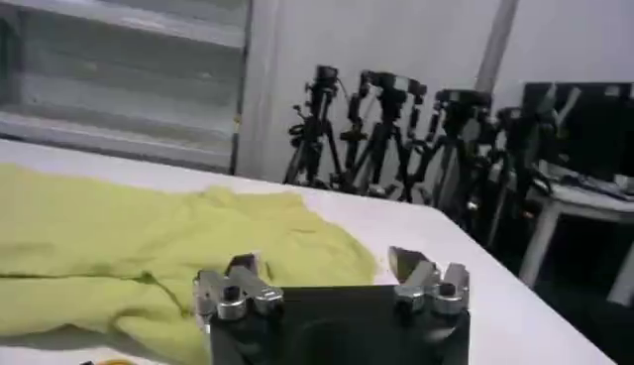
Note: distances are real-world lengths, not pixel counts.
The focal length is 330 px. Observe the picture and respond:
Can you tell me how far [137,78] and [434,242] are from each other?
1.322 meters

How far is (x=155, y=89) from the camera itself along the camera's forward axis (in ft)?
4.337

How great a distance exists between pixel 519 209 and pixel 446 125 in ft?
1.374

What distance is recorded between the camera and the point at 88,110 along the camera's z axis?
51.36 inches

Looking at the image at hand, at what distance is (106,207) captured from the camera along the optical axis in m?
0.420

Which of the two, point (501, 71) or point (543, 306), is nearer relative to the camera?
point (543, 306)

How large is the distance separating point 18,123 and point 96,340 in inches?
42.88

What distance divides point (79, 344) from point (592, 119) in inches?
64.70

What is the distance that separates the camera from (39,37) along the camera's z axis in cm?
123.5

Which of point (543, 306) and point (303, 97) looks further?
point (303, 97)

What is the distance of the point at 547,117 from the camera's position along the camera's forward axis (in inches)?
45.86

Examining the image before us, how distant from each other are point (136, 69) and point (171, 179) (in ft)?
3.255

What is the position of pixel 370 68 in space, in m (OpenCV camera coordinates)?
(0.246, -0.589, 1.613)

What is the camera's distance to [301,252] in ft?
1.294

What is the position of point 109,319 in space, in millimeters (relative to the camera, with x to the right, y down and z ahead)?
(-157, 97, 241)

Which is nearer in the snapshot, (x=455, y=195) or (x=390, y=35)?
(x=455, y=195)

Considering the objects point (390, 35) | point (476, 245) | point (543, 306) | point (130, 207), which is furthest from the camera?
point (390, 35)

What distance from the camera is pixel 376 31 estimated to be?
1.573 metres

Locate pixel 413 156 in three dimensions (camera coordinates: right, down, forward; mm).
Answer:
(412, -145, 1461)

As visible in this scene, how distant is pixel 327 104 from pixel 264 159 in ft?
2.098

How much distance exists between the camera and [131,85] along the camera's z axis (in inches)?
51.58

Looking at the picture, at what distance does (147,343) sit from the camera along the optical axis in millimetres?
229

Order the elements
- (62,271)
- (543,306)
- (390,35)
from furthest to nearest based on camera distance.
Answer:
(390,35)
(543,306)
(62,271)
